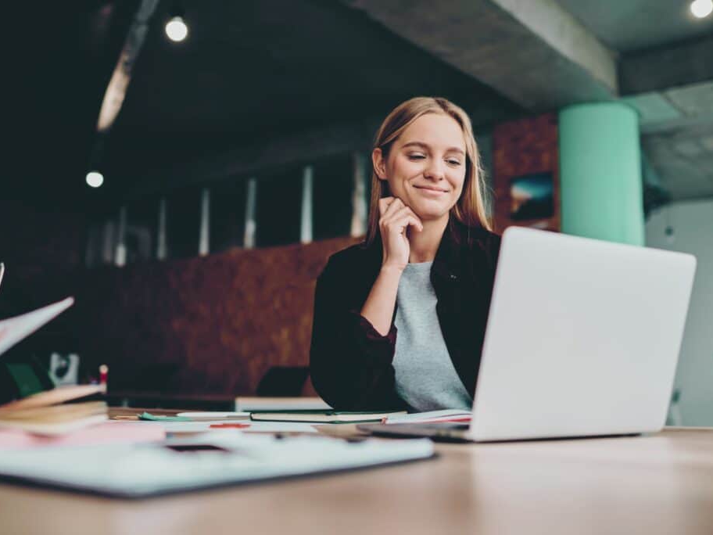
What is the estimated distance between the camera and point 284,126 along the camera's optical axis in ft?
26.3

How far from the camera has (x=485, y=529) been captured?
1.34 feet

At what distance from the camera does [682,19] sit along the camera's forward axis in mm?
5265

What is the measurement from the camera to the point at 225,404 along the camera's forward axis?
412 cm

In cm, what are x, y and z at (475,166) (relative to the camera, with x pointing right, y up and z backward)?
(33, 28, -188)

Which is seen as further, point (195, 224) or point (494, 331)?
point (195, 224)

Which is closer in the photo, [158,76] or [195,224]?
[158,76]

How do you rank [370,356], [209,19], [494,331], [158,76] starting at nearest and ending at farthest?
1. [494,331]
2. [370,356]
3. [209,19]
4. [158,76]

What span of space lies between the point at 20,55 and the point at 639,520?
4970mm

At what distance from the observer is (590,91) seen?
5.80 m

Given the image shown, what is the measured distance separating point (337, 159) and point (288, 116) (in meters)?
0.75

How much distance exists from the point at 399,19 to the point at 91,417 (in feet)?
14.7

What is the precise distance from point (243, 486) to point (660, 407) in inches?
32.7

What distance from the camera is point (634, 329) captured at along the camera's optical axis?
100cm

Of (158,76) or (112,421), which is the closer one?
(112,421)

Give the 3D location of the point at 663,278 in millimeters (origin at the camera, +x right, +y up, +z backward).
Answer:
(458, -17, -1019)

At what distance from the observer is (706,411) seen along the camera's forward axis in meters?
9.11

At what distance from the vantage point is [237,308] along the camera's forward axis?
26.2ft

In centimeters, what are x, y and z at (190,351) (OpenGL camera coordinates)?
(-199, -101, -831)

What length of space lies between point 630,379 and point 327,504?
27.8 inches

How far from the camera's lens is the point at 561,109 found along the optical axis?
620 centimetres

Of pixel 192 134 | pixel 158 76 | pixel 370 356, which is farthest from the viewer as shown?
pixel 192 134

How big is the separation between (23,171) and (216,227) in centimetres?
245
